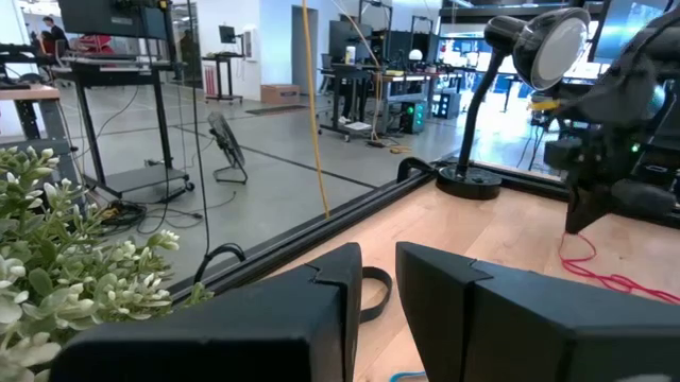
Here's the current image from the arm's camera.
(1) Estimate how far from the lens point [249, 193] is. Use feet.
Solution: Approximately 8.7ft.
(2) What is the distance between the camera and point [239, 84]? Use feet.
Solution: Approximately 17.5ft.
(3) How far back from the lens is point [514, 51]? Use feet.
Solution: Approximately 1.8ft.
(4) Is point [228, 45] out past 11ft from the camera?
Solution: Yes.
(5) Point [629, 188] is how far from the camera? Use feet.
Solution: Approximately 1.3ft.
